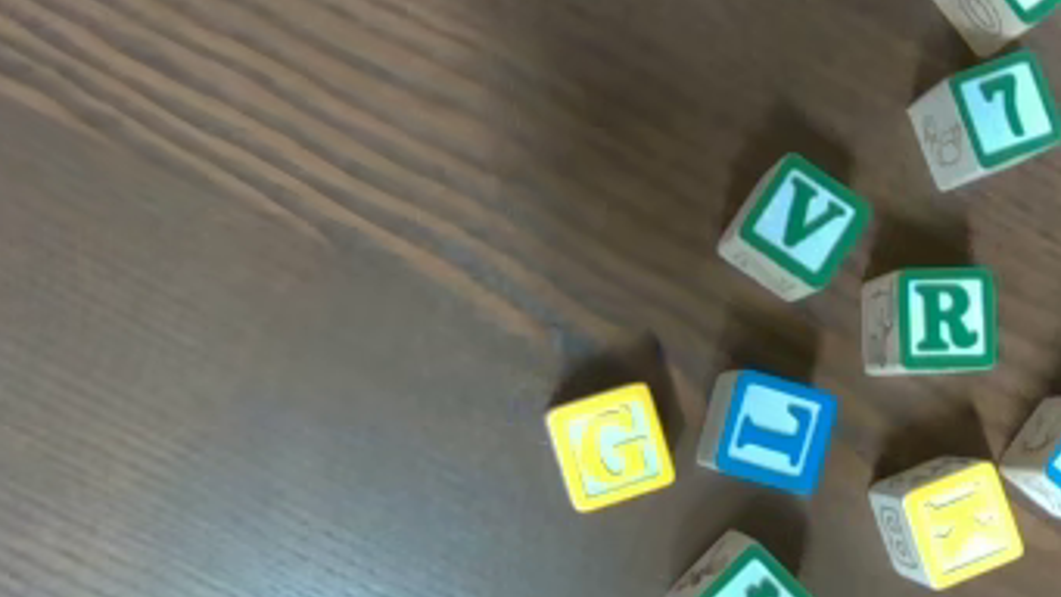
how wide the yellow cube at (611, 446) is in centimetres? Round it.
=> 3cm
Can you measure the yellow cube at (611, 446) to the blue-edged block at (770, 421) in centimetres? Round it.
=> 5cm
